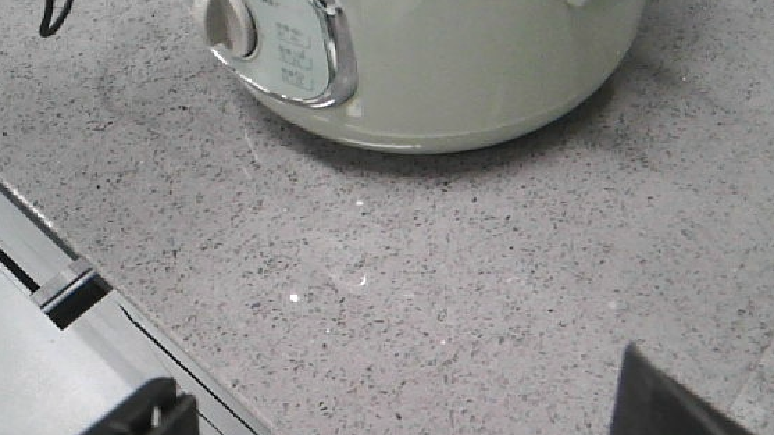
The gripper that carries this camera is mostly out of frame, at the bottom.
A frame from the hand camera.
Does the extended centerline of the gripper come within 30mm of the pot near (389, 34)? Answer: No
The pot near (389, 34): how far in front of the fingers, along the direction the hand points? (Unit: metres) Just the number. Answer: 0.193
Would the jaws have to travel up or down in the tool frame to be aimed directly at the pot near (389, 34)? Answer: up
